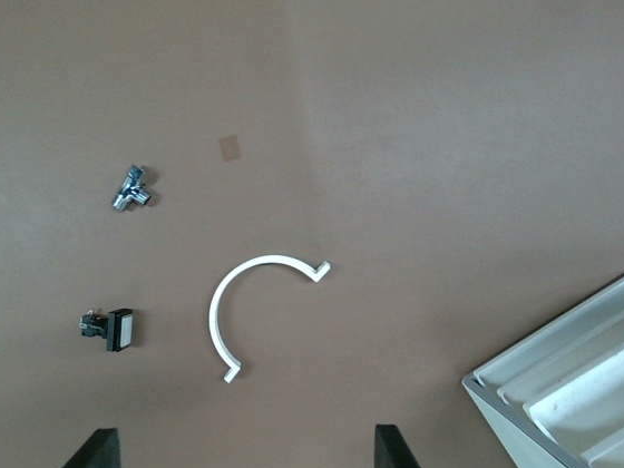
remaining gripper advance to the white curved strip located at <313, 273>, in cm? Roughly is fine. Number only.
38
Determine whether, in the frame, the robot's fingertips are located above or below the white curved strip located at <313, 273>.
below
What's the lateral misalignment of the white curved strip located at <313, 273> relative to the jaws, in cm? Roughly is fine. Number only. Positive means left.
-6
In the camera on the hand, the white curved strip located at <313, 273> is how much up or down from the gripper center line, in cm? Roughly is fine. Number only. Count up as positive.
3
